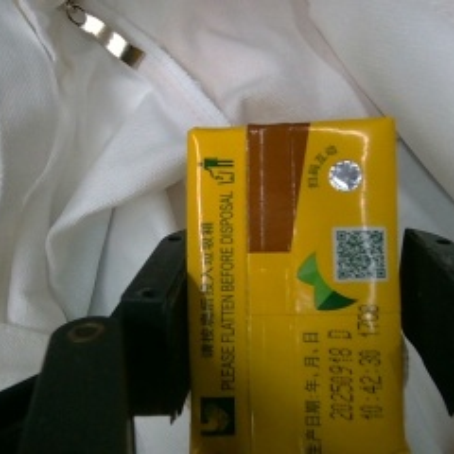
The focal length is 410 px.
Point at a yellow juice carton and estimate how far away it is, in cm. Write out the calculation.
Pixel: (294, 284)
Opposite edges: (188, 289), (398, 285)
Span in pixels = √((398 − 188)² + (289 − 285)²) = 210 px
Physical span ≈ 3.5 cm
Distance from the camera = focal length × physical span ÷ span in pixels = 410 × 3.5 ÷ 210 = 6.8 cm
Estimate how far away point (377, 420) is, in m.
0.07
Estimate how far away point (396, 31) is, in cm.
16.0
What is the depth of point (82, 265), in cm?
16.7
